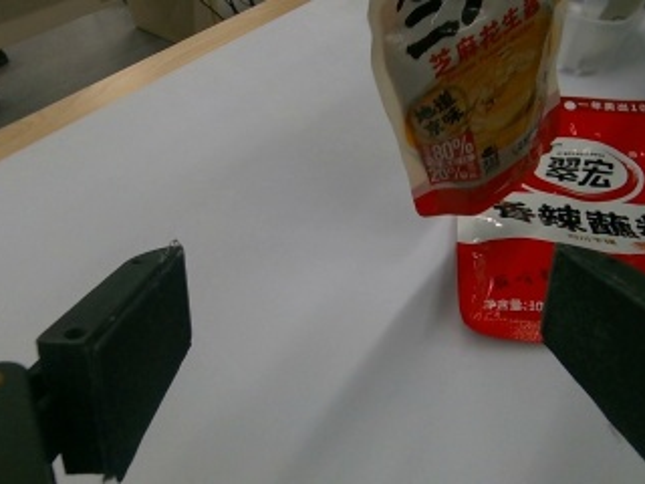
real distance the red seasoning packet seen at (597, 232) to the cream spouted sauce pouch seen at (464, 95) = 15.5 cm
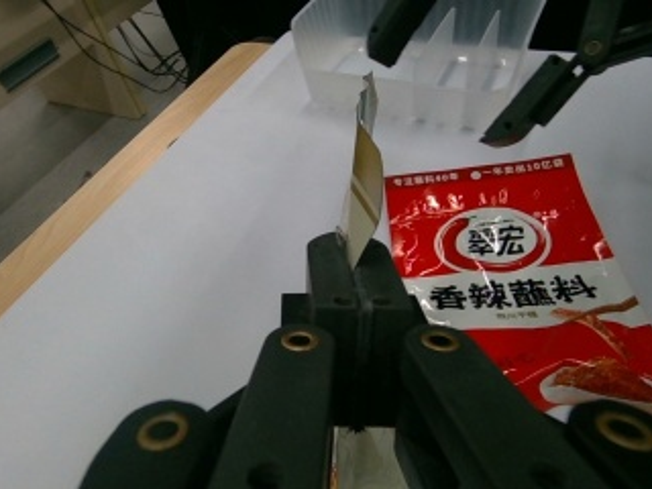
real distance the spot at pixel (453, 390) to the spot at pixel (479, 149) = 40.8 cm
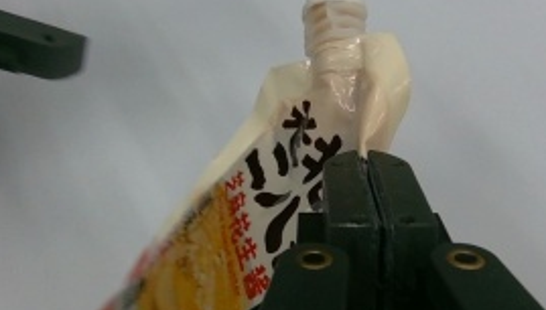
real distance the spot at pixel (411, 272) to the pouch seen at (301, 150) = 5.6 cm
